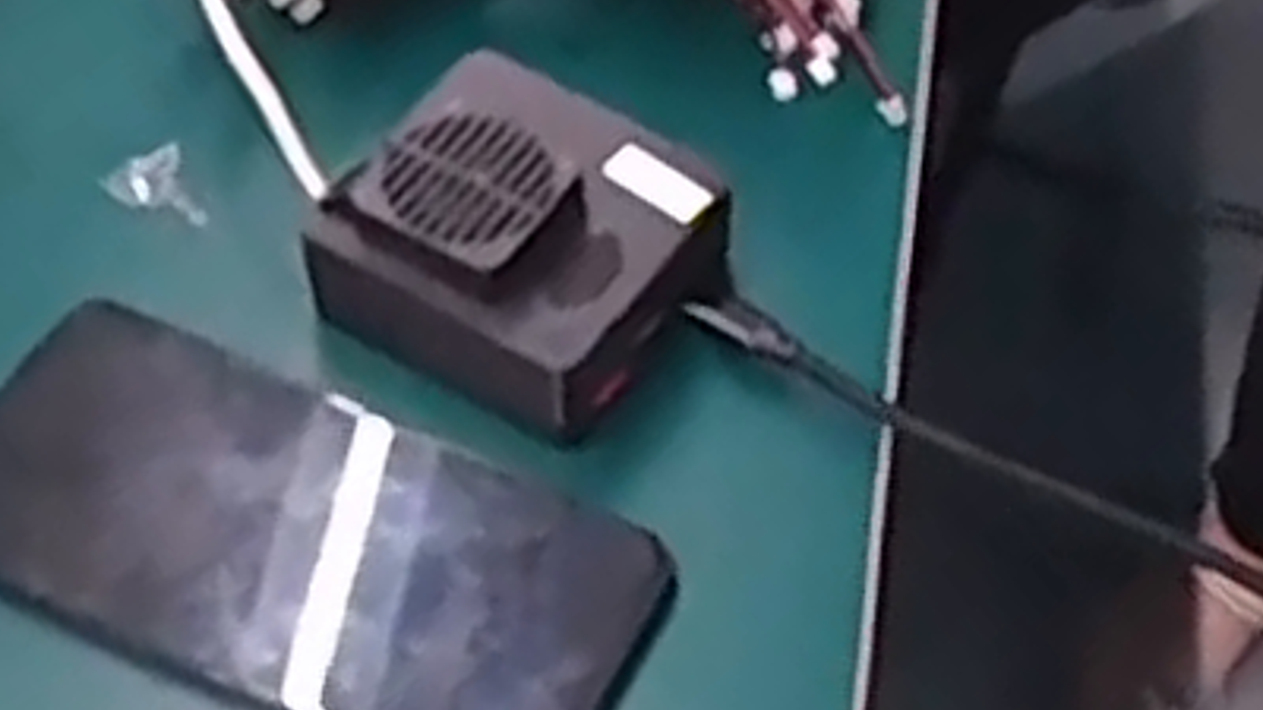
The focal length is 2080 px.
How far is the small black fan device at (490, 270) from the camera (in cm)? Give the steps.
Edge pixels: (398, 124), (725, 296)
Actual size ~ 8.7 cm
Size in pixels = sqrt((725 - 398)**2 + (296 - 124)**2) = 369 px
Distance from the camera = focal length * actual size / size in pixels = 2080 * 8.7 / 369 = 49.0 cm
